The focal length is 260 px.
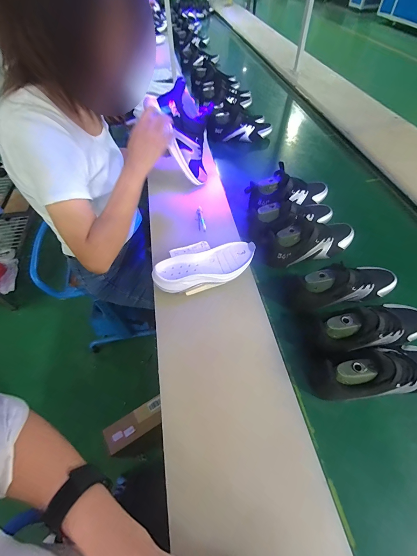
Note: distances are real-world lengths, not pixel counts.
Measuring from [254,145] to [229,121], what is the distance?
0.443 ft

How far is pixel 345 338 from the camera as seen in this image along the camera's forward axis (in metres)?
0.486

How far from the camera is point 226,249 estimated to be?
0.621 metres

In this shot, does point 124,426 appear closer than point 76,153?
No

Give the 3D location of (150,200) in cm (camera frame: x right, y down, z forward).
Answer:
(-17.5, -23.4, 77.2)

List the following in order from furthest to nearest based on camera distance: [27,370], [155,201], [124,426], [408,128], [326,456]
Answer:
[27,370]
[408,128]
[124,426]
[155,201]
[326,456]

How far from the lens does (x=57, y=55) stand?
492 mm

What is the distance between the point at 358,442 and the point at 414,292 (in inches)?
15.70

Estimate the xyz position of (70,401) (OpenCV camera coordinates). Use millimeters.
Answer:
(-629, 562, 1166)

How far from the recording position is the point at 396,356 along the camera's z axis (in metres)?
0.459

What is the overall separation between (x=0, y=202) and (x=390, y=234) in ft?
6.523

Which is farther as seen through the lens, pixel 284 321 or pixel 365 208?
pixel 365 208

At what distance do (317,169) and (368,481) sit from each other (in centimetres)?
92.9

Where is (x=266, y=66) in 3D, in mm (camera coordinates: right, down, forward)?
(329, -1207, 1460)

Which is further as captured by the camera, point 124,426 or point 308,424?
point 124,426

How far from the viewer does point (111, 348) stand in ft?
4.162

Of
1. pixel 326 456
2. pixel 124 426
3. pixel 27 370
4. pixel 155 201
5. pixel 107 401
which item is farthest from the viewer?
pixel 27 370

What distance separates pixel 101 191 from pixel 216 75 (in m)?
1.040

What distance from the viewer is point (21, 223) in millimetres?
1736

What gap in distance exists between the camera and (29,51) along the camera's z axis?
1.441 feet

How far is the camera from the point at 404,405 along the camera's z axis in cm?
46.4

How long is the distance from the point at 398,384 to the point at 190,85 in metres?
1.706

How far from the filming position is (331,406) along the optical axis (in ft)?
1.648
